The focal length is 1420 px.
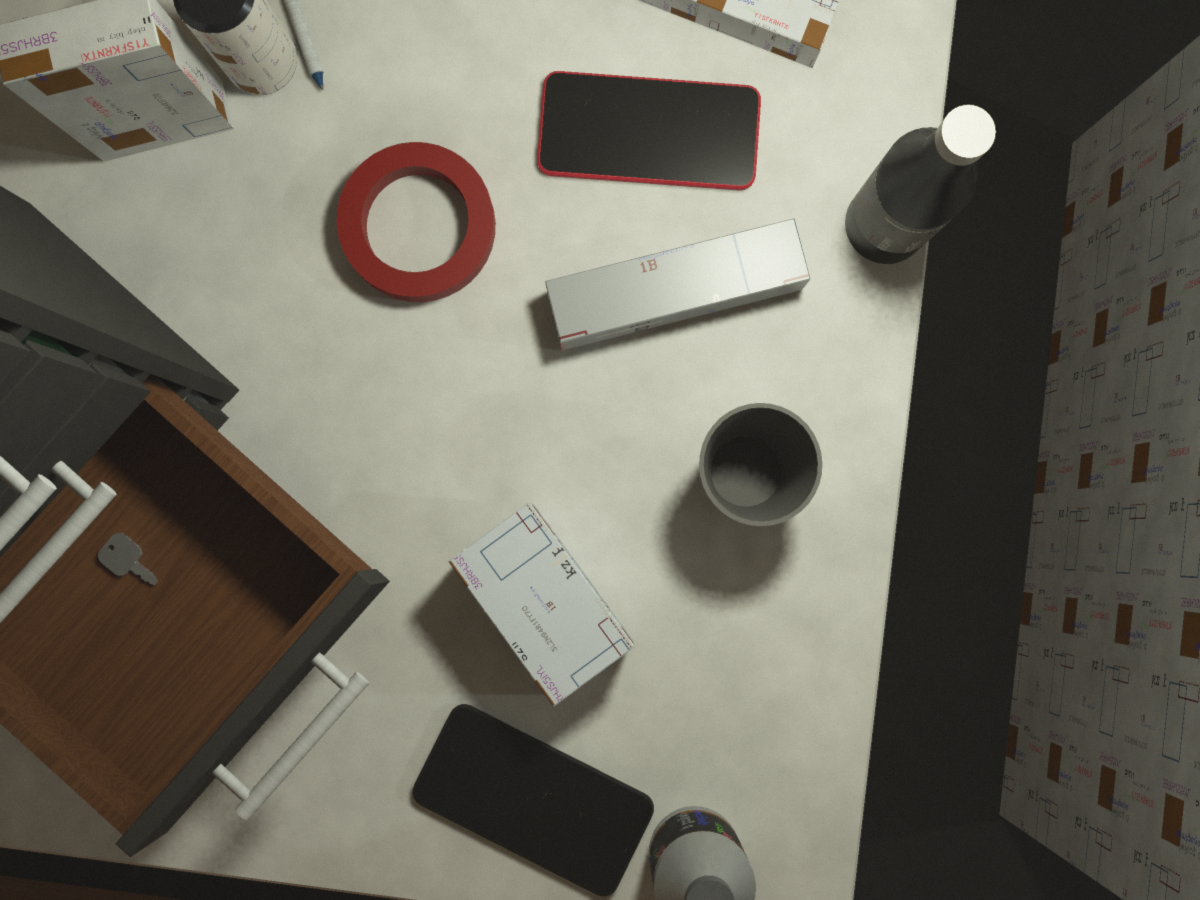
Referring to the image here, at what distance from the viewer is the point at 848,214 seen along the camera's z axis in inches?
40.02

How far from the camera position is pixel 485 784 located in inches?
39.20

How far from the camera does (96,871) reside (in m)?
1.793

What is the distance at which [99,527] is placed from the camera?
0.913 m

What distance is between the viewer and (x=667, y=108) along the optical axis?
1027mm

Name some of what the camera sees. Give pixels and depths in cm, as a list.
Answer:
- cup (760, 464): 101.4 cm

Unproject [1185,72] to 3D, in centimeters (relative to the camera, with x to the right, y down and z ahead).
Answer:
(61.2, -39.5, 148.5)

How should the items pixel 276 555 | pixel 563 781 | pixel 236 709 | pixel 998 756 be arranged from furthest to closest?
pixel 998 756 → pixel 563 781 → pixel 276 555 → pixel 236 709

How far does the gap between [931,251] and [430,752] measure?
1112 millimetres

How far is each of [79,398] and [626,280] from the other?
38.3 cm

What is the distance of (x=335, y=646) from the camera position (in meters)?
1.010

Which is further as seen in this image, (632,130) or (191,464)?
(632,130)

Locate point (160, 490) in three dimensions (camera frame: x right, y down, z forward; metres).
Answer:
(-0.283, 0.026, 0.914)

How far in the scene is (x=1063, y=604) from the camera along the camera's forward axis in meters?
1.655

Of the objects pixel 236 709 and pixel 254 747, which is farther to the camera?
pixel 254 747

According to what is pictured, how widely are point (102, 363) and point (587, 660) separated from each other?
357 millimetres

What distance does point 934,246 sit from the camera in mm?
1844

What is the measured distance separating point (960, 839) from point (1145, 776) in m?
0.480
